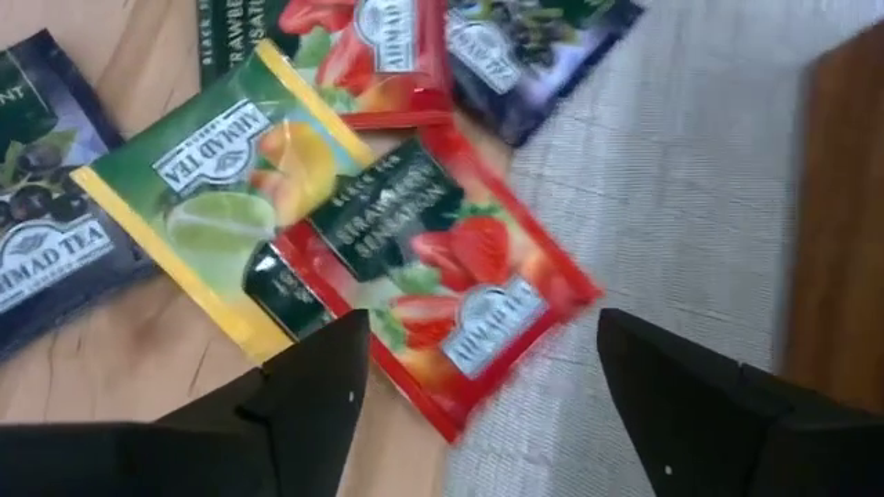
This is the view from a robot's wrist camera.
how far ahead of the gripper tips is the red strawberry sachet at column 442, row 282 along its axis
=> Roughly 20 millimeters ahead of the tips.
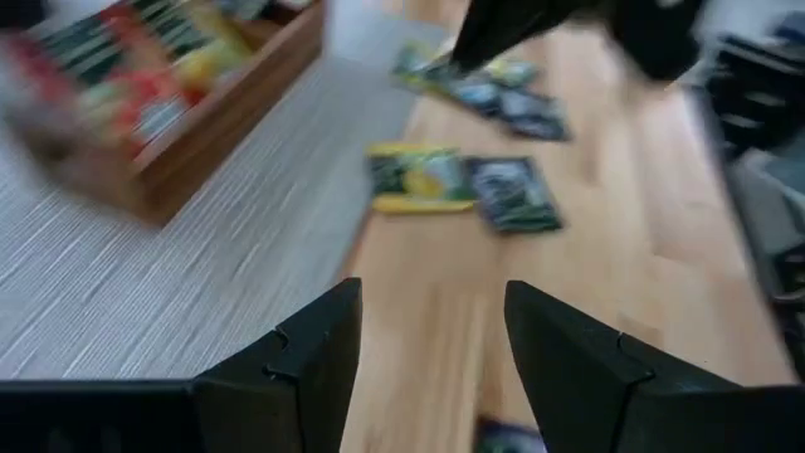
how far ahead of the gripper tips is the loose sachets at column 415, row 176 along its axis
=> Roughly 211 millimeters ahead of the tips.
